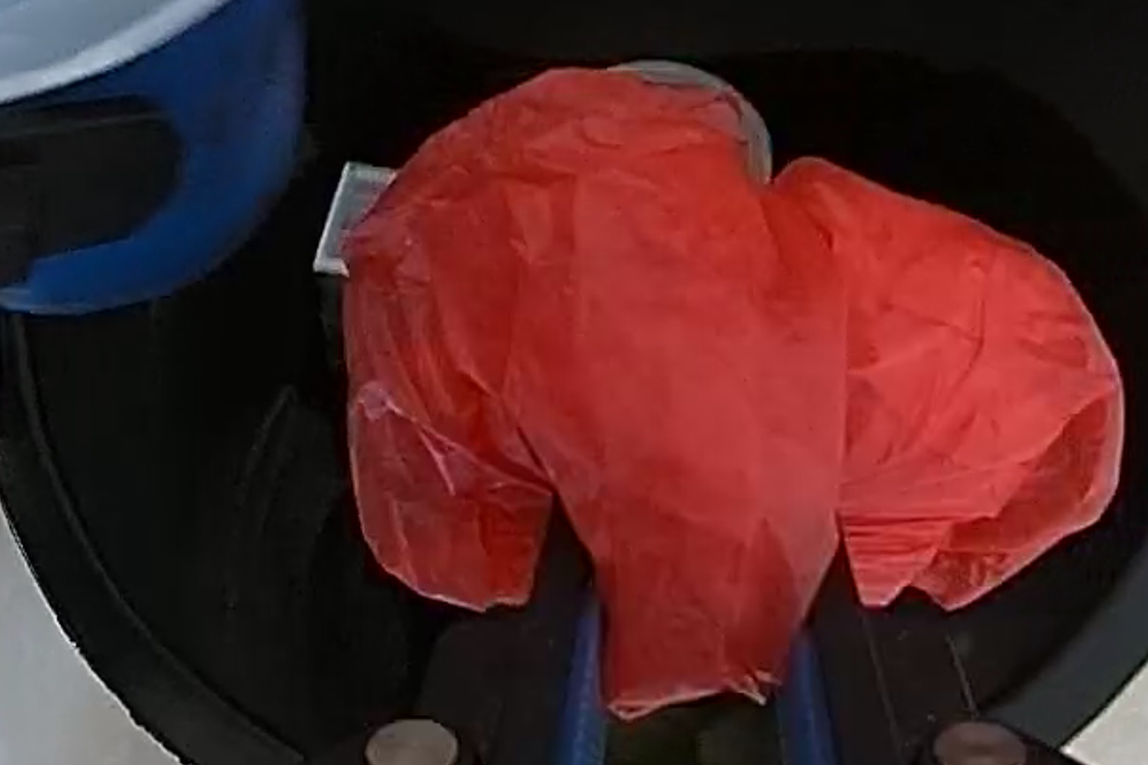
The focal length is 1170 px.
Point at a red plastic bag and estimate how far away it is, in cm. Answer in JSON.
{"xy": [610, 325], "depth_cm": 10.5}
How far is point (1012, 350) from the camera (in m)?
0.120
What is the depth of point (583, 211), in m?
0.111
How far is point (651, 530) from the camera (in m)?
0.098
